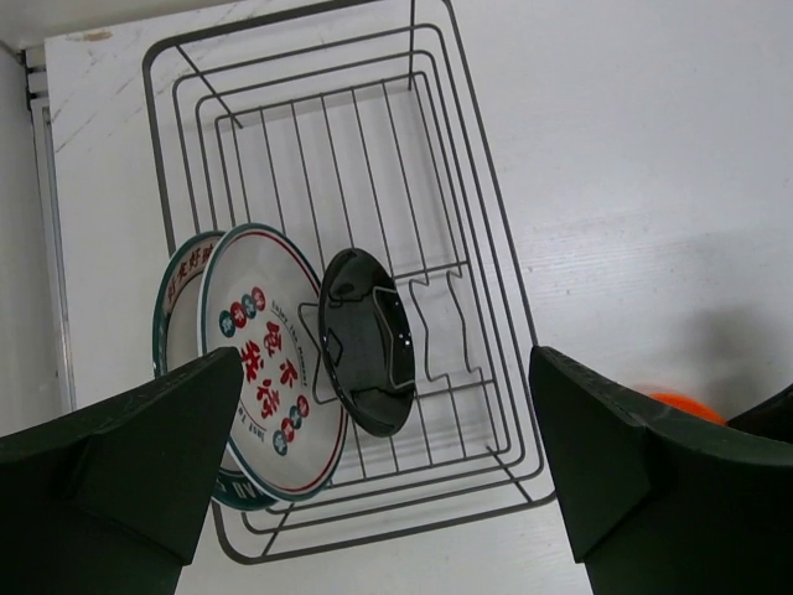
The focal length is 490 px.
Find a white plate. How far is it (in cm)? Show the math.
Position in the image: (288, 439)
Endpoints: (240, 226), (297, 499)
Size in pixels = √((297 - 240)² + (499 - 226)²) = 279 px
Physical size ≈ 18.5 cm
Depth = focal length · physical size / size in pixels = 490 · 18.5 / 279 = 32.5 cm
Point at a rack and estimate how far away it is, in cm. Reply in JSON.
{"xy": [324, 123], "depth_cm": 48.3}
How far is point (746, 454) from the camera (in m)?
0.066
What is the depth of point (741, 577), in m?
0.062
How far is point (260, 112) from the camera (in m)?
0.485
